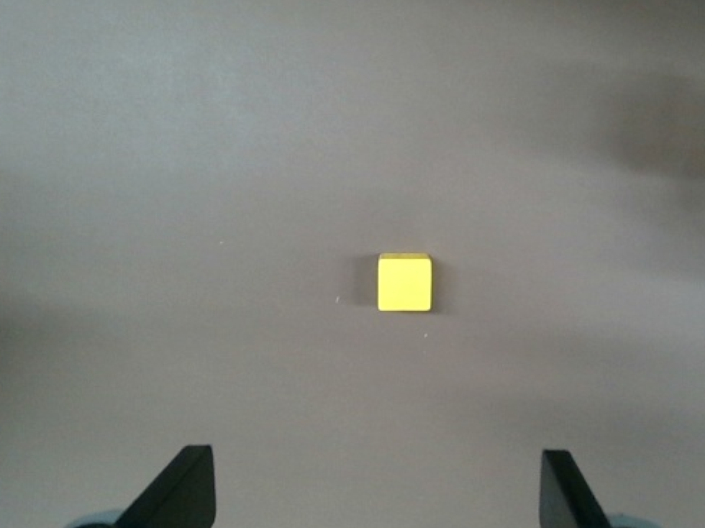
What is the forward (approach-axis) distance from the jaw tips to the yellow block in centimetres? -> Around 36.1 centimeters
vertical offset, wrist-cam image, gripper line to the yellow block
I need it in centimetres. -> 0.6 centimeters up
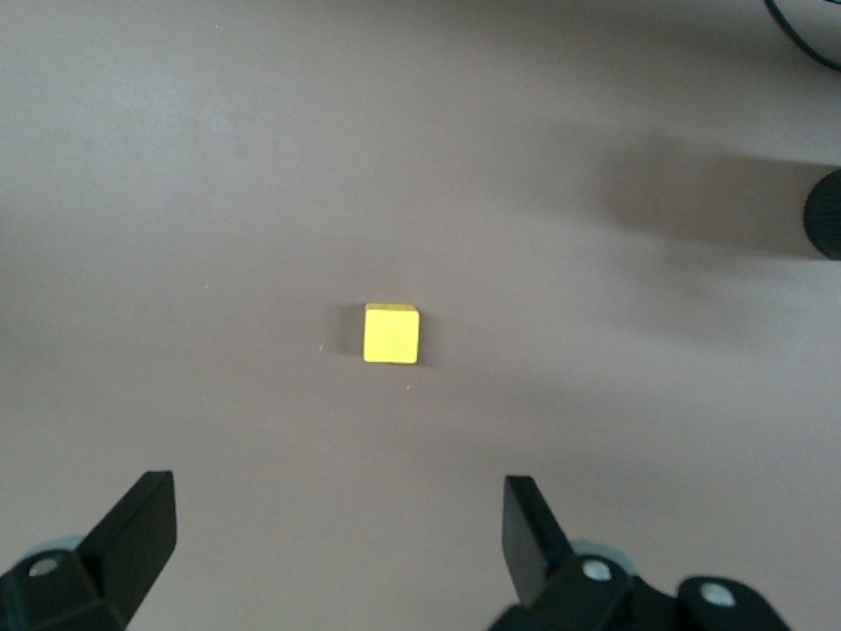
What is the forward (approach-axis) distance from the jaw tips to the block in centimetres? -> Around 35.8 centimeters
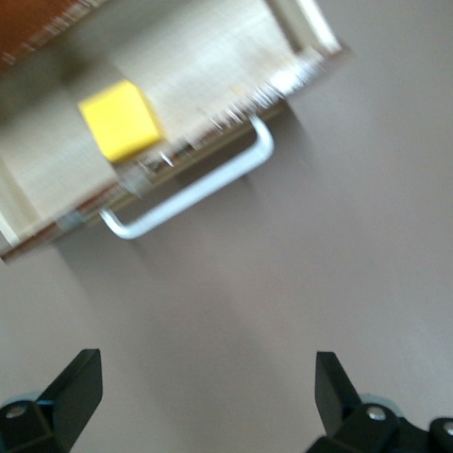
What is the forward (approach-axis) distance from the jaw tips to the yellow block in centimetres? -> Around 15.6 centimeters
